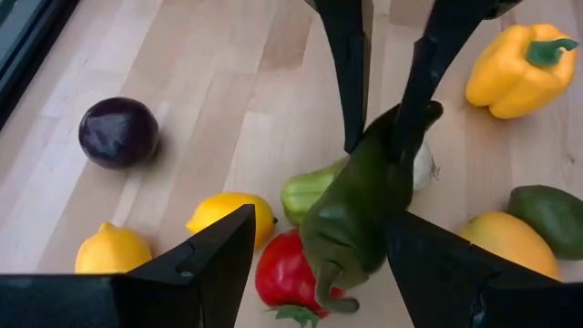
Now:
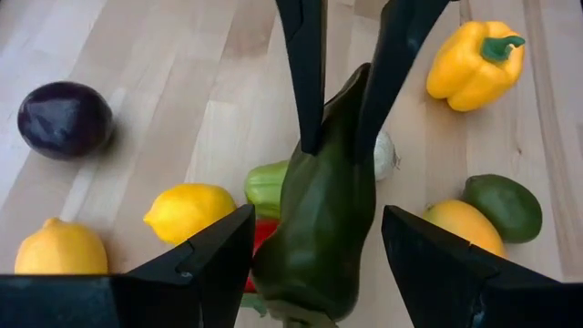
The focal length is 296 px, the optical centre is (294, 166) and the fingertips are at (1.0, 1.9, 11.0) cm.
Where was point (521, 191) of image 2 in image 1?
[575, 203]
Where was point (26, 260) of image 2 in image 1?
[84, 261]
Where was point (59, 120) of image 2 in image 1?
[113, 133]
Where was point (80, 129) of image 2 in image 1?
[131, 141]
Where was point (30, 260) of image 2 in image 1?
[87, 261]
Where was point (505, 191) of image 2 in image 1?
[556, 203]
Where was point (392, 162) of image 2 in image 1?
[430, 172]
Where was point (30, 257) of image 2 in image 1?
[87, 258]
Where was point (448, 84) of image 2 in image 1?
[490, 91]
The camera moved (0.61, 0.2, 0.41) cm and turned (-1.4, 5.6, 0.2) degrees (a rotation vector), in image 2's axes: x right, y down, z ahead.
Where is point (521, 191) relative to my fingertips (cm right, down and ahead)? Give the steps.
In image 1: (575, 203)
Lens distortion: small
Without the rotation = (575, 203) rotated by (1.4, -5.6, -0.2) degrees = (524, 192)
Disparity in x = 524 − 521 = 3 px, too small to triangulate
Depth by eye ≈ 25.9 cm
Right of the camera ≈ 20.2 cm
Down from the camera ≈ 2.2 cm
Offset = (right, down, depth) − fingertips = (20.2, 2.2, 25.9) − (1.0, 1.9, 11.0) = (19.2, 0.3, 14.9) cm
Between the fingers? no
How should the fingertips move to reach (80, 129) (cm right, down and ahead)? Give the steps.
In image 1: (131, 141)
Lens distortion: small, but the shift is too small to rely on once the turn is undone
Depth by eye ≈ 23.8 cm
Right of the camera ≈ -17.4 cm
Down from the camera ≈ -3.0 cm
Offset = (right, down, depth) − fingertips = (-17.4, -3.0, 23.8) − (1.0, 1.9, 11.0) = (-18.4, -4.9, 12.8) cm
Between the fingers? no
